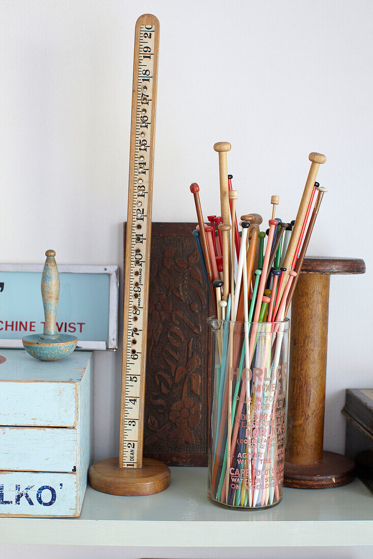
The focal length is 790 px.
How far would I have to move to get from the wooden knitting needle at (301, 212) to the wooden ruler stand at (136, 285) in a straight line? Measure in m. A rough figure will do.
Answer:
approx. 0.20 m
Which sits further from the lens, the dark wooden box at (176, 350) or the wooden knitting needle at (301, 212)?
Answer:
the dark wooden box
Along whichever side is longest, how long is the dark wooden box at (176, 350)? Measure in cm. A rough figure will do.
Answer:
approx. 29 cm
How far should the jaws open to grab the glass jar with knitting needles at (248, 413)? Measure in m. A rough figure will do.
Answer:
approx. 0.08 m
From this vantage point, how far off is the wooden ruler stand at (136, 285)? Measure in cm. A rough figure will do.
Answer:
approx. 88 cm
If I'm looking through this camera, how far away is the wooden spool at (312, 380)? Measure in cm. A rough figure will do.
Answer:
approx. 91 cm
